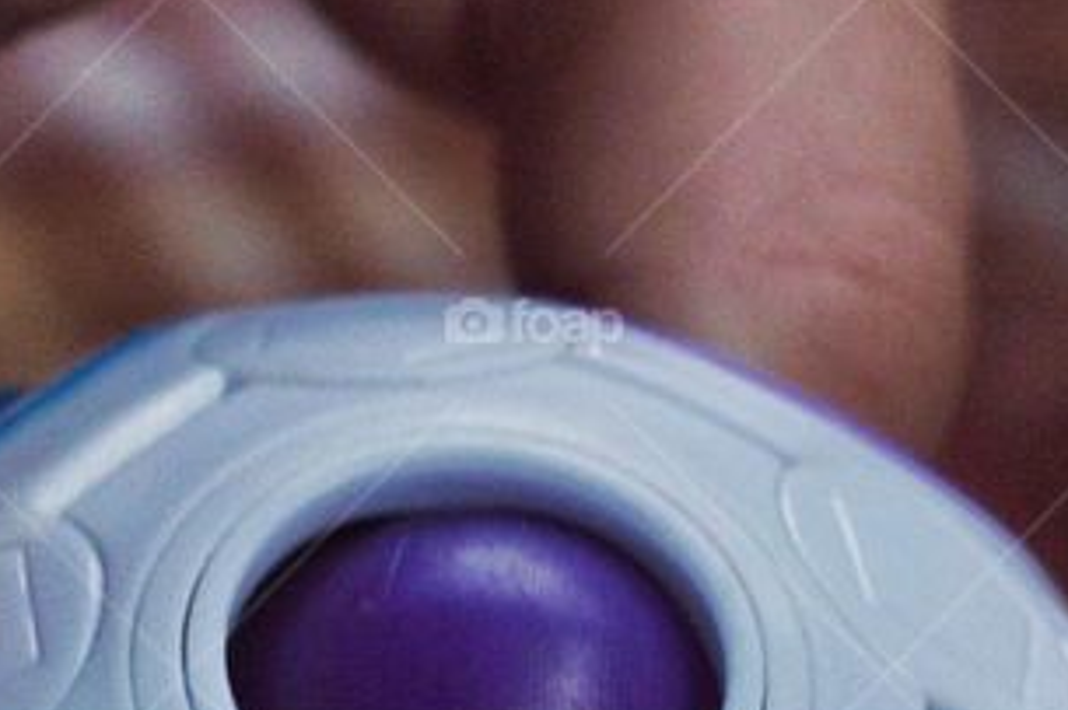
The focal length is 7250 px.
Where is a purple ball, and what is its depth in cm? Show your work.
Position in the image: (477, 680)
Endpoints: (229, 655), (719, 708)
Size in the image = sqrt((719 - 229)^2 + (708 - 655)^2) = 493 px
Actual size ≈ 2.2 cm
Depth = focal length * actual size / size in the image = 7250 * 2.2 / 493 = 32.4 cm
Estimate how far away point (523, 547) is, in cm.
33.0
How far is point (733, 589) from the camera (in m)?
0.329
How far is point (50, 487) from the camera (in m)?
0.339
